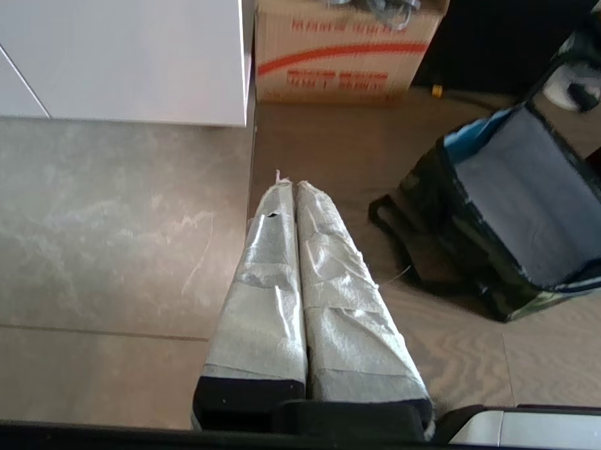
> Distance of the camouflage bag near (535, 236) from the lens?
754 mm
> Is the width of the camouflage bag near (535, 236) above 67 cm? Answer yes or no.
No
